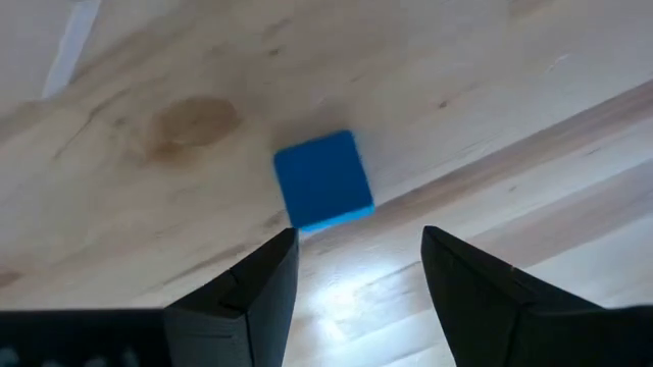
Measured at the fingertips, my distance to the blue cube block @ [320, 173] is 27 mm.
